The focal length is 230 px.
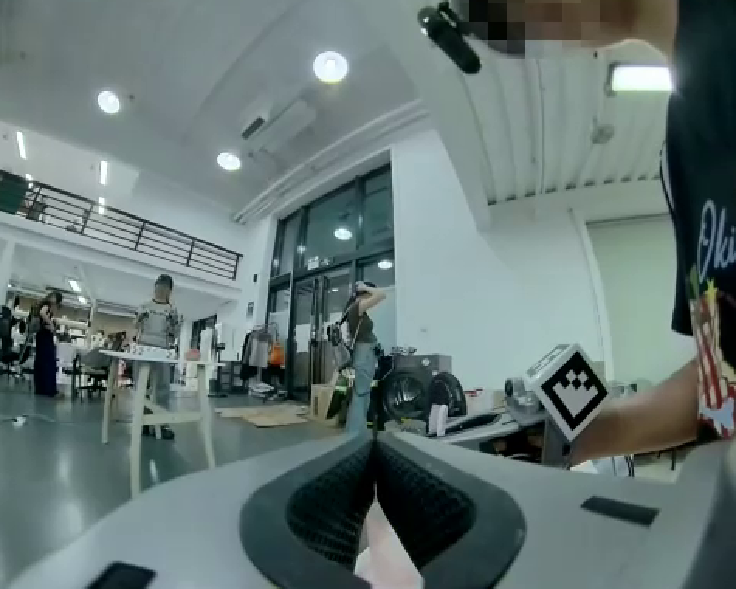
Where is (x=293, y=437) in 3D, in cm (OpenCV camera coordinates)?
(-74.9, 141.6, 201.0)

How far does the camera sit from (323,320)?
4.228 metres

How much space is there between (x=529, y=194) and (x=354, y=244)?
9.708ft

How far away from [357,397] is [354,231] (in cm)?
334.4

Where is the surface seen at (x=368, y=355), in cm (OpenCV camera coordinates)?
(0.0, 54.3, 202.0)

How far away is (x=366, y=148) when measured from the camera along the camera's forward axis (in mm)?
4361

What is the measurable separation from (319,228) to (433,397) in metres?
4.450

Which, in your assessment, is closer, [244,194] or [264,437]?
[264,437]

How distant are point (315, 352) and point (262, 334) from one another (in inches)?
52.47

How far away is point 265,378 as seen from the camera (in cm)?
478.1

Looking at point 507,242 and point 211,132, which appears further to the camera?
point 211,132

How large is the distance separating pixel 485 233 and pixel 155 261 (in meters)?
6.294

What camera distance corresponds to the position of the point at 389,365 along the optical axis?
82.63 inches

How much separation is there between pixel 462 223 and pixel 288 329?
3.683 m

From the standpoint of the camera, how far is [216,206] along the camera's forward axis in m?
5.704

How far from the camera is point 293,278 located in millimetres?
4897

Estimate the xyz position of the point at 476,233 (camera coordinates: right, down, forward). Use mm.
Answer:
(1368, -797, 2807)

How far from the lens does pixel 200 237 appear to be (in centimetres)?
526.4

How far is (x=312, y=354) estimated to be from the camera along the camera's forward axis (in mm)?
4096

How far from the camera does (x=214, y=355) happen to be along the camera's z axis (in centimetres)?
454.4

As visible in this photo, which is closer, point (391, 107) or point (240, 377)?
point (391, 107)

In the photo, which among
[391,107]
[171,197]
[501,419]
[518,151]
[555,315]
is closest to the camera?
[501,419]

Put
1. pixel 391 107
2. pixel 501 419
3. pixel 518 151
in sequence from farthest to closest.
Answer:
pixel 391 107 > pixel 518 151 > pixel 501 419
